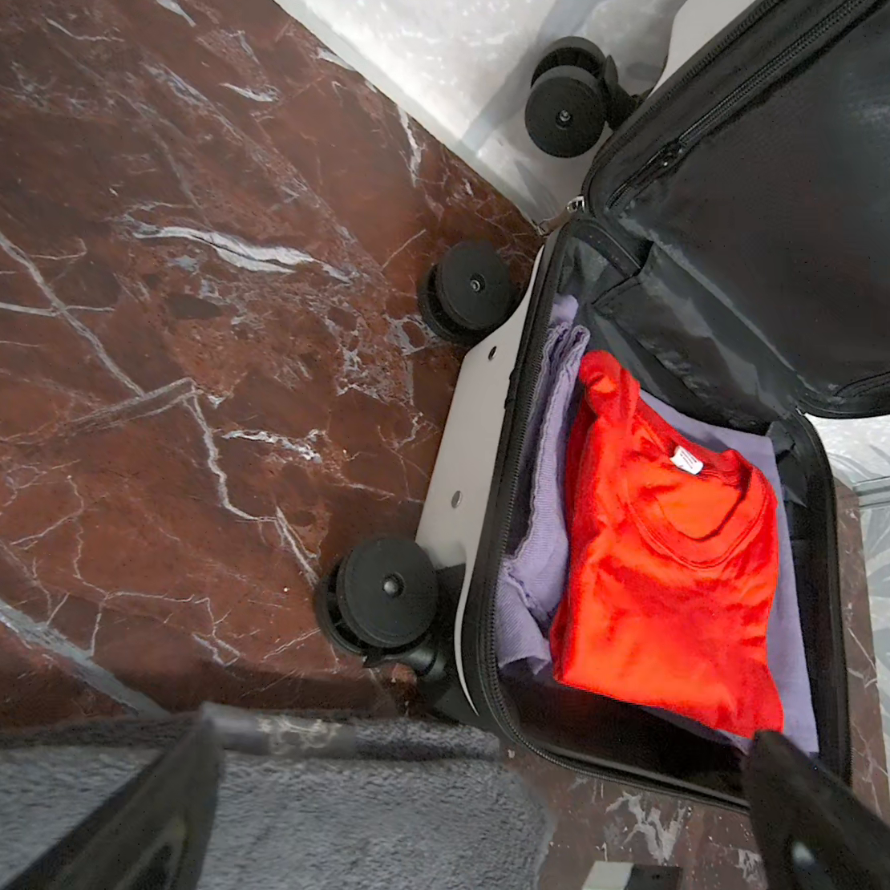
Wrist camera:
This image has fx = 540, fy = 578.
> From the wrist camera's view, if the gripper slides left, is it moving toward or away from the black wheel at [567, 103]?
Away from
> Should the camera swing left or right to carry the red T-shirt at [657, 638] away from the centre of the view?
Left
